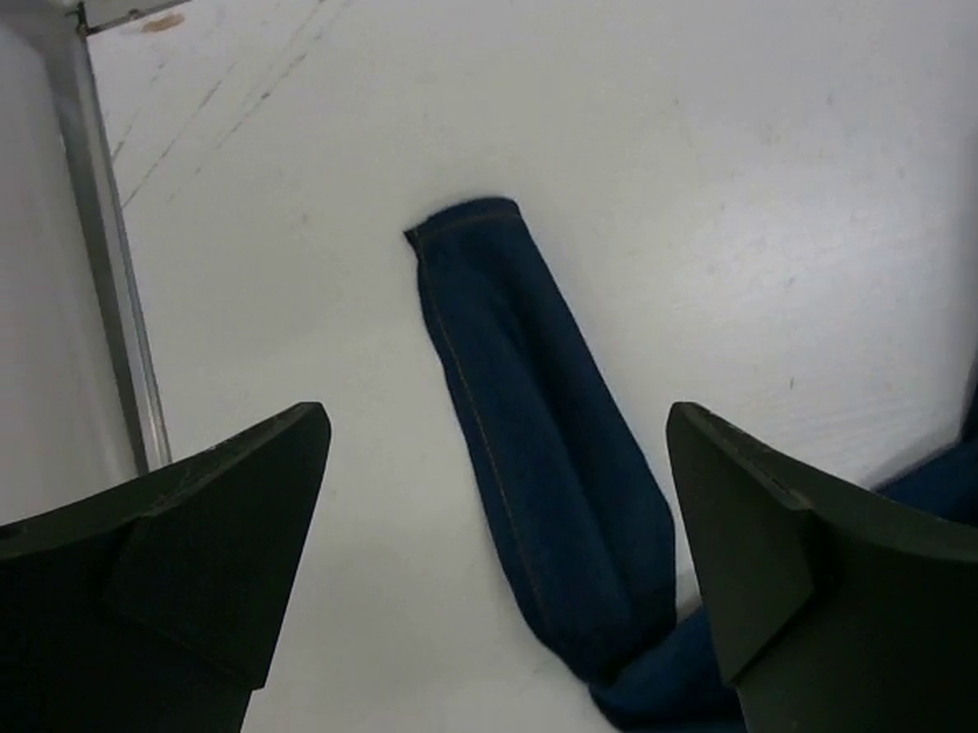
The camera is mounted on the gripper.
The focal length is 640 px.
If the arm picks up the leg at pixel column 527, row 422 and sets it down on the metal strip at pixel column 106, row 256, is its sideways motion in the image rightward?
A) no B) yes
A

Would moving the leg at pixel column 527, row 422 a bit to the left, as the camera sees it, bring it sideways closer to the metal strip at pixel column 106, row 256?
A) yes B) no
A

Pushing a blind up over this picture from the bottom, which disappears first: the metal strip at pixel column 106, row 256 or the leg at pixel column 527, row 422?
A) the metal strip B) the leg
B

